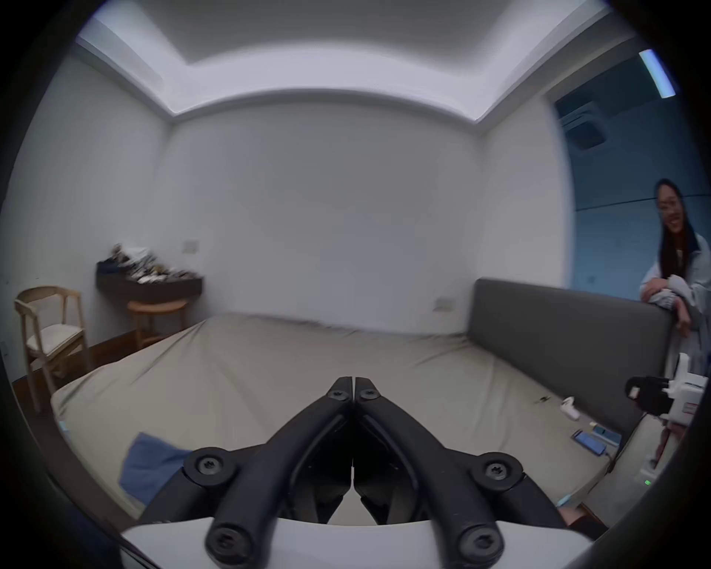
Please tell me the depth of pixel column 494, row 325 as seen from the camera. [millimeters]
1183 millimeters

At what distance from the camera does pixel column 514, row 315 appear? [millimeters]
1008 millimeters

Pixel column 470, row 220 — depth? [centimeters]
155.6 centimeters

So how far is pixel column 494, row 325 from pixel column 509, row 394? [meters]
0.520 meters

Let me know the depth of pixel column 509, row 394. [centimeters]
76.9 centimeters

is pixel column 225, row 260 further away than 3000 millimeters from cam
no

